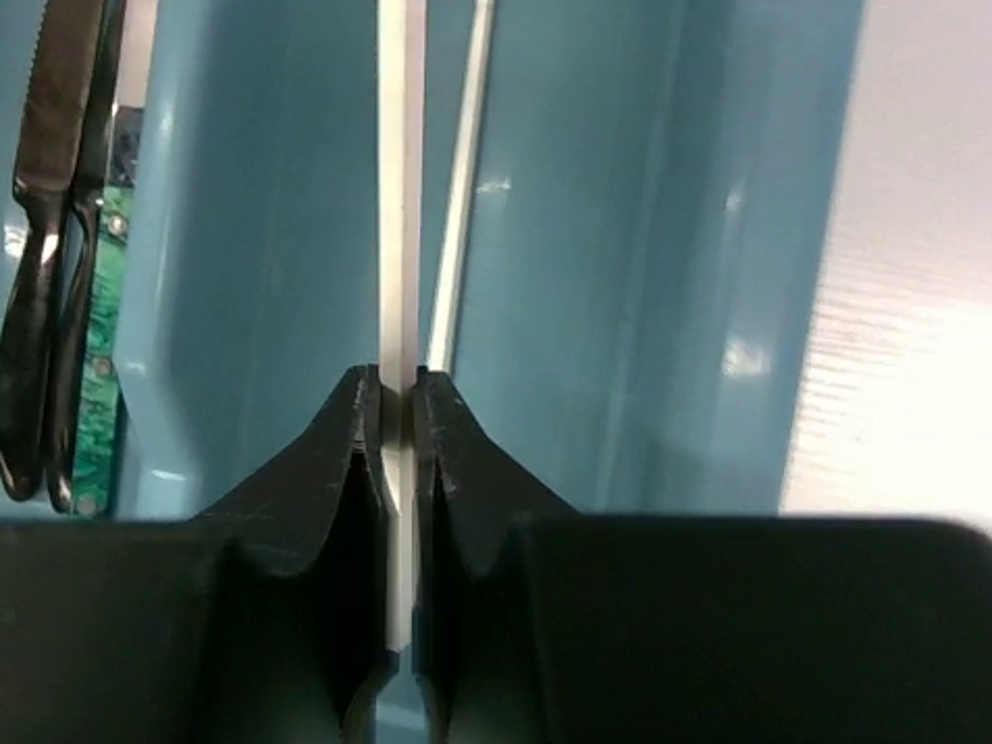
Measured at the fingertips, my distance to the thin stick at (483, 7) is 139 mm.
